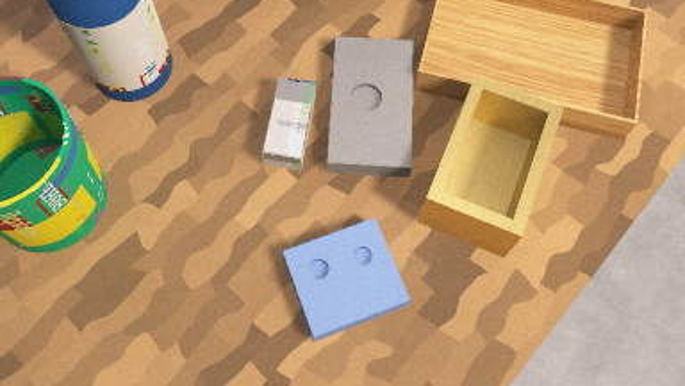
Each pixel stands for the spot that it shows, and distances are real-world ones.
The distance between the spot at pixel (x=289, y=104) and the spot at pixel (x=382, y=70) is 7.1 centimeters.
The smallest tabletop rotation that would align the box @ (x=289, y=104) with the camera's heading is 5°.
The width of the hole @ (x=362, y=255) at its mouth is 1.2 centimeters.
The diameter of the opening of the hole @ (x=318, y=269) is 1.3 centimeters.
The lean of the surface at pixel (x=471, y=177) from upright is 90°.
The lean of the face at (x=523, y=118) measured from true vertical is 0°.
